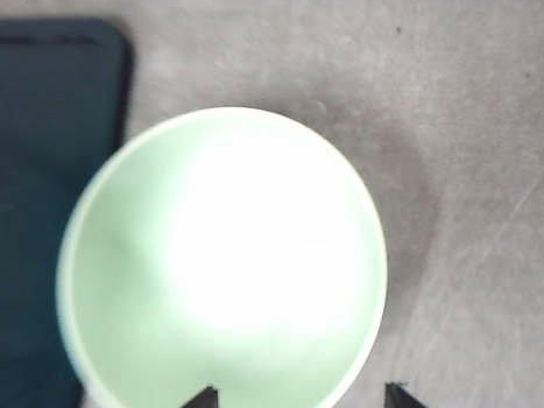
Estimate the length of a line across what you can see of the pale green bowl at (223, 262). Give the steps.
Real size ≈ 13.8 cm
Opposite edges: (65, 236), (380, 320)
Apparent size = √((380 − 65)² + (320 − 236)²) = 326 px
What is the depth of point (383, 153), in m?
0.254
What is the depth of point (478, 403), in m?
0.235
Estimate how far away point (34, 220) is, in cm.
28.6
